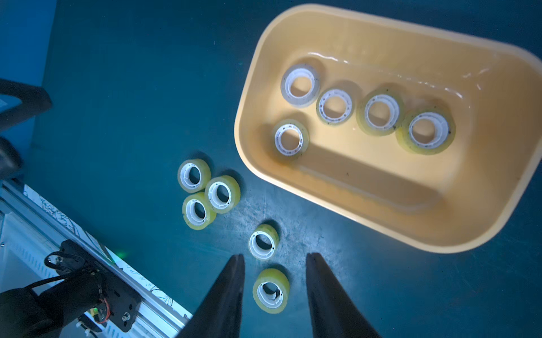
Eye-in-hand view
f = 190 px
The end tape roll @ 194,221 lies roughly 8.7 in from the fingertips.
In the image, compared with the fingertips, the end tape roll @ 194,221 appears higher.
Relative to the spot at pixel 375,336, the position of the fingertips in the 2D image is higher.
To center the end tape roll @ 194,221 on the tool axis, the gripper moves 4.5 in to the left and 4.3 in down.
